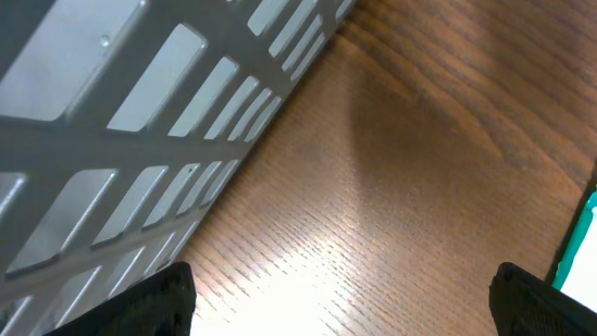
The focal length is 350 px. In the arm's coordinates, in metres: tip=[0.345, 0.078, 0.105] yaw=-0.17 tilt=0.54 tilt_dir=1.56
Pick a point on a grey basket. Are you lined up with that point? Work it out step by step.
Grey basket: at (148, 53)
Where the gripper would land: (357, 229)
Offset right in the image ≈ -0.046 m
Offset up in the image ≈ 0.057 m
Image right, in the arm's axes = (cos(yaw), sin(yaw)) = (cos(-0.17), sin(-0.17)) = (0.986, -0.169)
Image up, in the arm's axes = (-sin(yaw), cos(yaw)) = (0.169, 0.986)
Move = offset right × image right + offset up × image up = -0.046 × (0.986, -0.169) + 0.057 × (0.169, 0.986) = (-0.036, 0.064) m
New position = tip + move = (0.345, 0.078) + (-0.036, 0.064) = (0.309, 0.142) m
Distance to move = √((-0.036)² + 0.064²) = 0.073 m
Lined up (within 0.02 m)? 0.073 ≥ 0.02, so no
